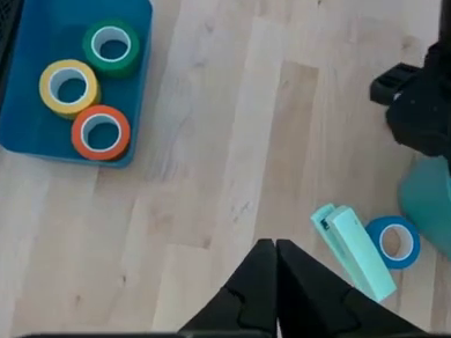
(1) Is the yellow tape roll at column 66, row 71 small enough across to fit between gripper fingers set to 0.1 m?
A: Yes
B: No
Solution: A
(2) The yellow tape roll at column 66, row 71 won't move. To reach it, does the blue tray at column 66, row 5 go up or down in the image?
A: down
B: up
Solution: A
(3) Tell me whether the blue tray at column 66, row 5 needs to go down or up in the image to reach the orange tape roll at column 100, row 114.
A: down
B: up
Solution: A
